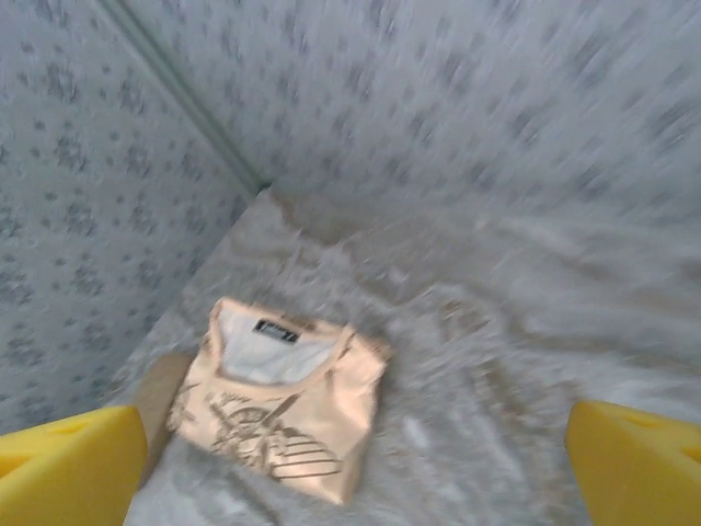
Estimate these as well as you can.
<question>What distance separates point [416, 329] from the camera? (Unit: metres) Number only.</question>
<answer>0.443</answer>
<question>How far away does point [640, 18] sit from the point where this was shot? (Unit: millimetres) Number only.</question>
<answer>296</answer>
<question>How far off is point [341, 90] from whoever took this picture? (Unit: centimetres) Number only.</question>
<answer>49.8</answer>
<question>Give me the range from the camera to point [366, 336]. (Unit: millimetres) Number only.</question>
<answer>463</answer>
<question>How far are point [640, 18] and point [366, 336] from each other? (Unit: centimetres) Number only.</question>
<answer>35.4</answer>
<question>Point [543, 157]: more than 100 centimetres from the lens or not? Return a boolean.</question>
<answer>false</answer>
